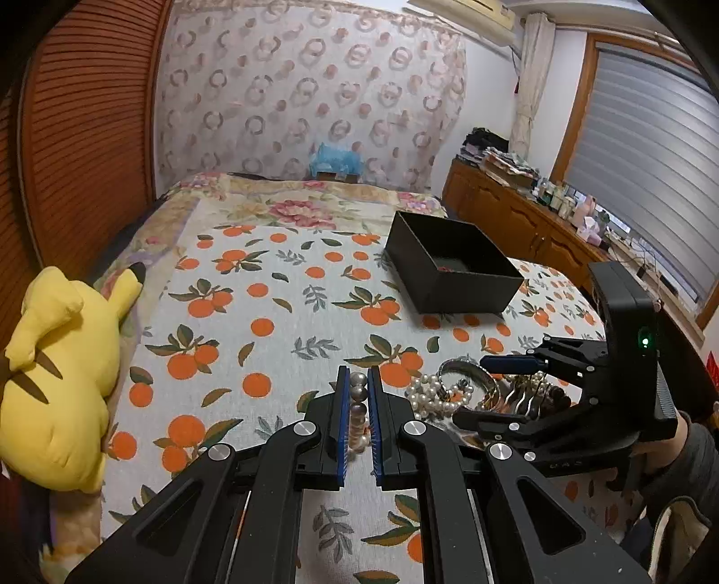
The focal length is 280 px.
Say the depth of the surface at <561, 264>. 47.5 inches
In this picture, how far from the camera is the surface at <366, 336>? 9.6 inches
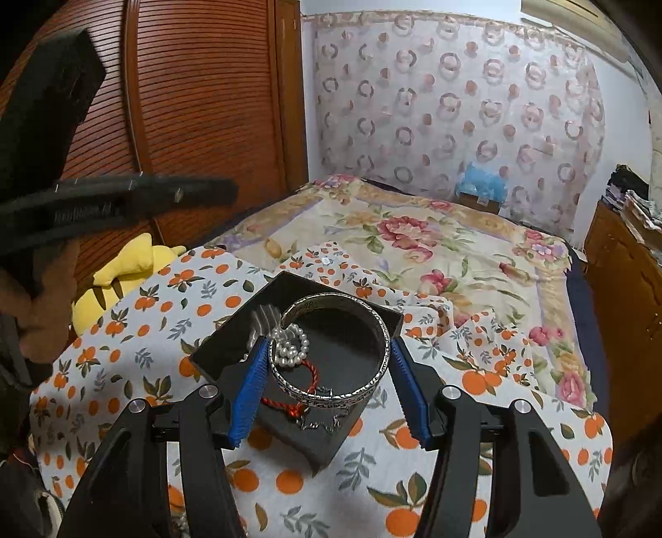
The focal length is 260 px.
Say the depth of the surface at <452, 376>. 8.1 inches
In this picture, how far from the camera is the surface at <493, 204>? 56.0 inches
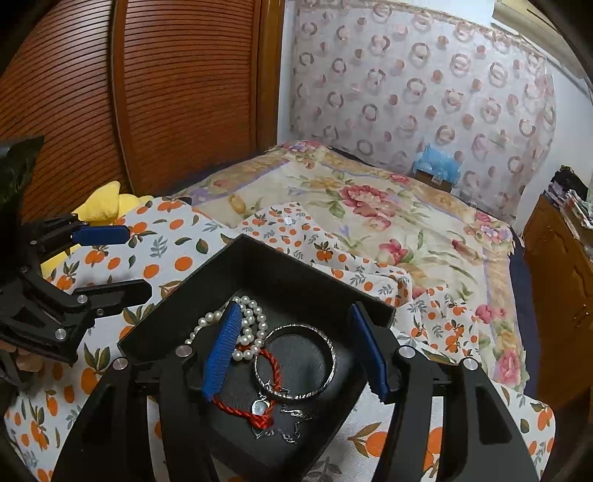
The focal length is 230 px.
Say the depth of the surface at <174, 210>. 11.7 inches
In this picture, how far from the camera is the surface at <323, 423>? 4.6 inches
